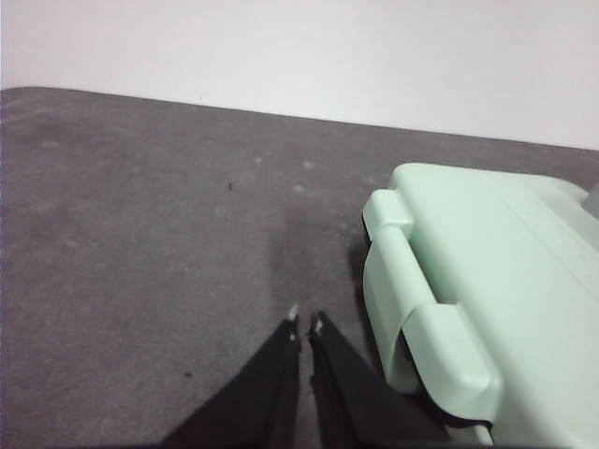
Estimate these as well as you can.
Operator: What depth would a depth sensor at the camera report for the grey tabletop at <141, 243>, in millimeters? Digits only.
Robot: 351
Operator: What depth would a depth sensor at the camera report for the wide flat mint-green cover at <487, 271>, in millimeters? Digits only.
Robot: 228
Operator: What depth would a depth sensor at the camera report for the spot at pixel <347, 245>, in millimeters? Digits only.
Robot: 394
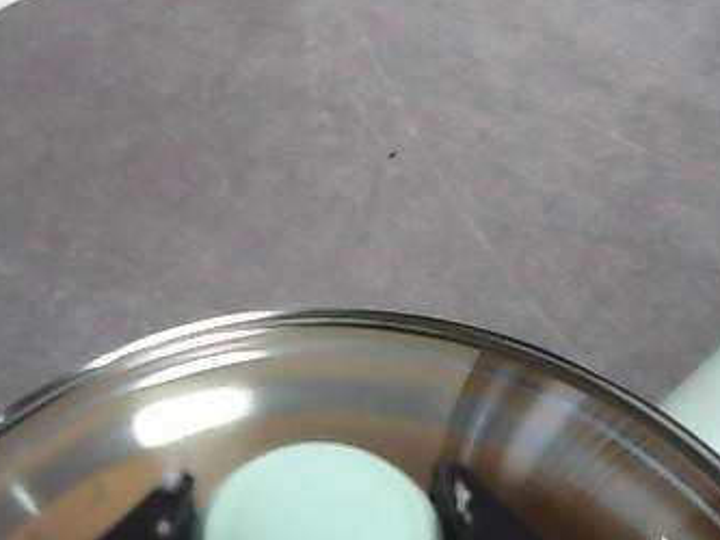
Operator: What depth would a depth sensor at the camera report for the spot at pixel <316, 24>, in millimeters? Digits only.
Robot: 592
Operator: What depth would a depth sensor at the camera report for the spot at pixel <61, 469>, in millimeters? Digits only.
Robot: 177
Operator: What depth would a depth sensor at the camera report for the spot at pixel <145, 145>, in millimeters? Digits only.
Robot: 496
